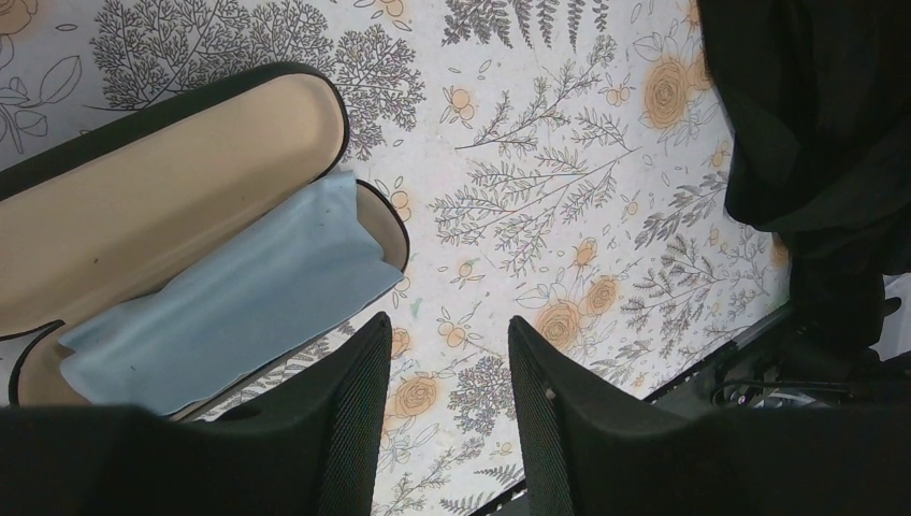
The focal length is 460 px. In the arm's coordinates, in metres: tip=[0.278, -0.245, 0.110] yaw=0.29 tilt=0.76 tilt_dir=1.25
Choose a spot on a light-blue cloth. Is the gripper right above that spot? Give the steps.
Light-blue cloth: pixel (295, 274)
Going straight down, the gripper lands at: (392, 277)
Gap right in the image ≈ -0.034 m
Gap up in the image ≈ -0.002 m
Image right, in the arm's axes = (cos(yaw), sin(yaw)) = (cos(0.29), sin(0.29)) = (0.958, 0.286)
Image up, in the arm's axes = (-sin(yaw), cos(yaw)) = (-0.286, 0.958)
Move = gap right × image right + gap up × image up = -0.034 × (0.958, 0.286) + (-0.002) × (-0.286, 0.958) = (-0.032, -0.012) m
Target = tip + move = (0.278, -0.245) + (-0.032, -0.012) = (0.246, -0.257) m
Distance to move = √((-0.032)² + (-0.012)²) = 0.034 m
Lined up (within 0.02 m)? 0.034 ≥ 0.02, so no
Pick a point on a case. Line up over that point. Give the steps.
Case: pixel (125, 203)
Going straight down, the gripper lands at: (392, 277)
Gap right in the image ≈ -0.094 m
Gap up in the image ≈ 0.030 m
Image right, in the arm's axes = (cos(yaw), sin(yaw)) = (cos(0.29), sin(0.29)) = (0.958, 0.286)
Image up, in the arm's axes = (-sin(yaw), cos(yaw)) = (-0.286, 0.958)
Move = gap right × image right + gap up × image up = -0.094 × (0.958, 0.286) + 0.030 × (-0.286, 0.958) = (-0.099, 0.002) m
Target = tip + move = (0.278, -0.245) + (-0.099, 0.002) = (0.179, -0.243) m
Distance to move = √((-0.099)² + 0.002²) = 0.099 m
Lined up already (within 0.02 m)? 0.099 ≥ 0.02, so no
